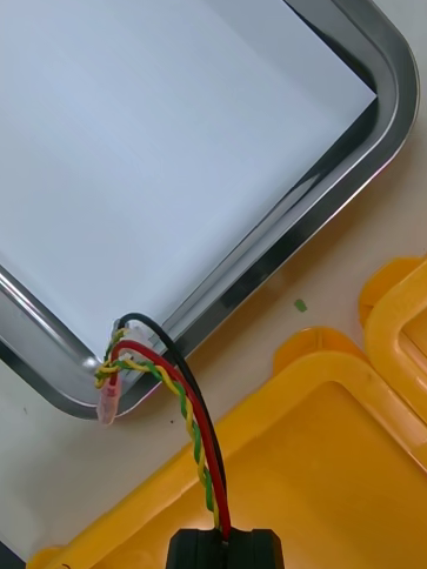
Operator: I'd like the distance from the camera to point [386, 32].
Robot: about 20.5 centimetres
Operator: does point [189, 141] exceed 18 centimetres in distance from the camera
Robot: yes
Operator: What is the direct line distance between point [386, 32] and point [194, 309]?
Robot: about 15.7 centimetres
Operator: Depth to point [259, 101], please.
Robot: about 24.4 centimetres
